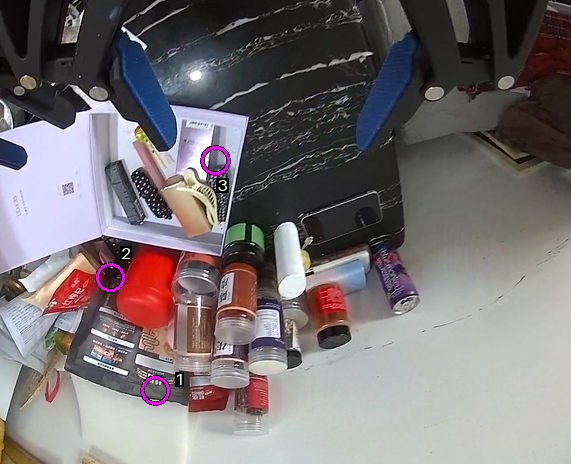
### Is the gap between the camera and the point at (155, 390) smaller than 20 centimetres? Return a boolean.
False

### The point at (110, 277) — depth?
47.4 centimetres

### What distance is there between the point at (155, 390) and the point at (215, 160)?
41.8 centimetres

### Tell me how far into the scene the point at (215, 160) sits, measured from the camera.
39.8 centimetres

